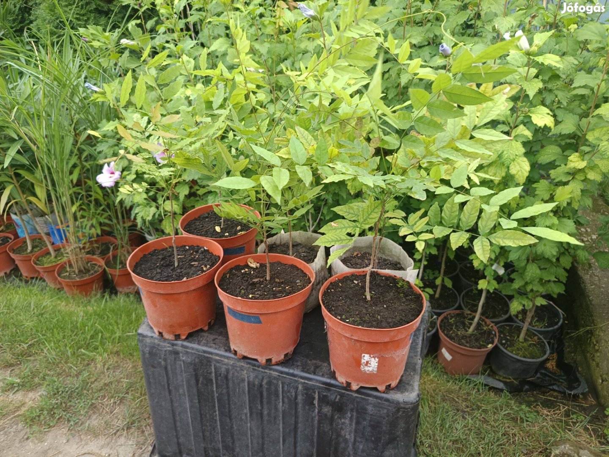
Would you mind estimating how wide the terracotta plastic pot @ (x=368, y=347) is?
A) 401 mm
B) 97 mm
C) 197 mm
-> C)
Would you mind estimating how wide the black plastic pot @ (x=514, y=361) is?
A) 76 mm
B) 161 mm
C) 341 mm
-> B)
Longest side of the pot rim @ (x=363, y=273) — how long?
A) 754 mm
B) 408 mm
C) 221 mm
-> C)
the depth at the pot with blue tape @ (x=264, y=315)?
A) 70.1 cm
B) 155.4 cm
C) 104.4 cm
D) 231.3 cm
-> C)
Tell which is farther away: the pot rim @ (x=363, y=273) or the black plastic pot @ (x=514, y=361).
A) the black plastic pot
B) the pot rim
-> A)
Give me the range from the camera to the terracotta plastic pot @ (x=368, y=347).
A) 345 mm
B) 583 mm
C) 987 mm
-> C)
